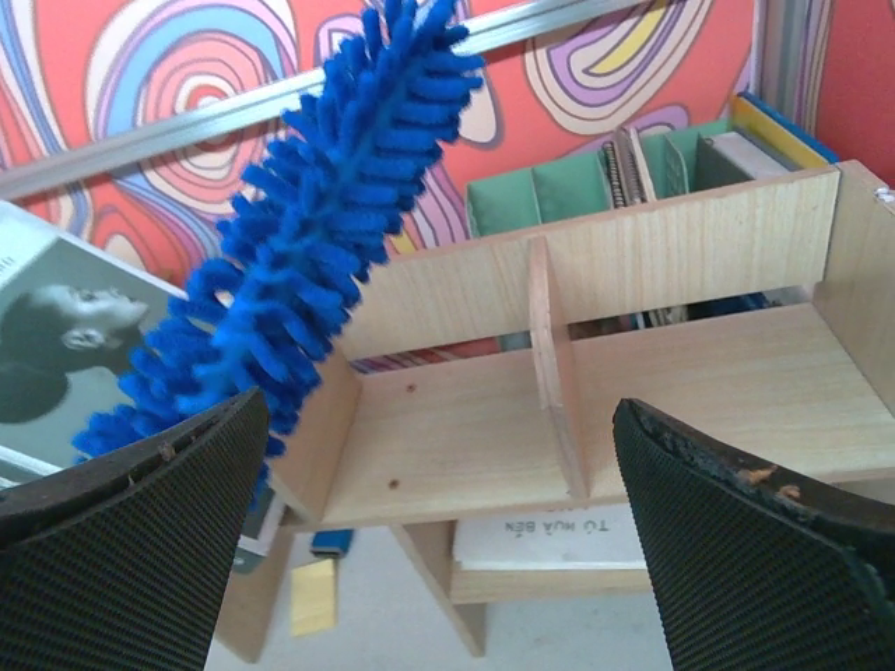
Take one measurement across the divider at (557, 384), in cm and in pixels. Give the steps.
Real span ≈ 16.9 cm
Edge pixels: (538, 237), (572, 497)
Span in pixels = sqrt((572 - 538)^2 + (497 - 237)^2) = 262 px
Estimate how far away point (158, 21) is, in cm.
59.2
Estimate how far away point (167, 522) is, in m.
0.098
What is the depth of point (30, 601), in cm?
6.7
